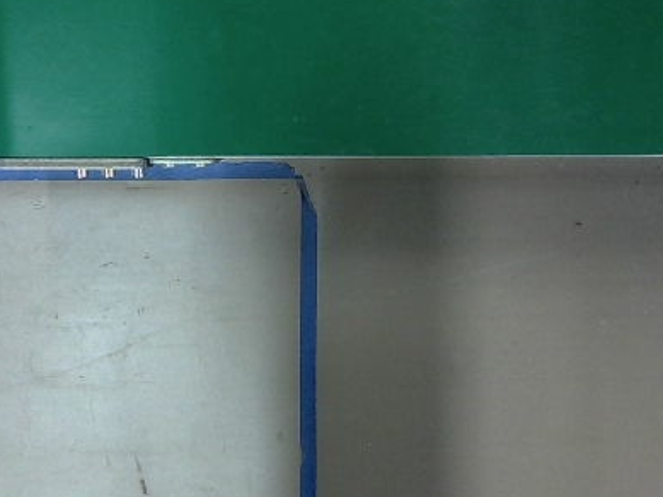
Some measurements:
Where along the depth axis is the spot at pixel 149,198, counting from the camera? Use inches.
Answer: roughly 17.9 in
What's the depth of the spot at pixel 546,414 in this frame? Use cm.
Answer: roughly 49.8 cm
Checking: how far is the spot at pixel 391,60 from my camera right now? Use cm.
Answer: roughly 38.6 cm
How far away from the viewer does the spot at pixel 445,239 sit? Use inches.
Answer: roughly 18.7 in
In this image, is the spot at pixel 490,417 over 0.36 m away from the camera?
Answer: yes
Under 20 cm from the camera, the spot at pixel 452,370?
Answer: no
